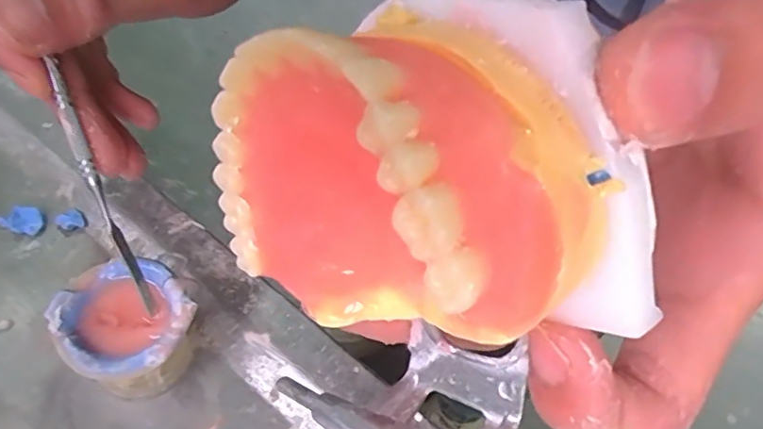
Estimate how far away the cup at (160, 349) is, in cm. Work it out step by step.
Edge pixels: (44, 312), (195, 312)
True span ≈ 5.6 cm
Span in pixels = 195 − 44 = 151 px
Focal length ≈ 570 px
Depth = focal length × true span / span in pixels = 570 × 5.6 / 151 = 21.1 cm
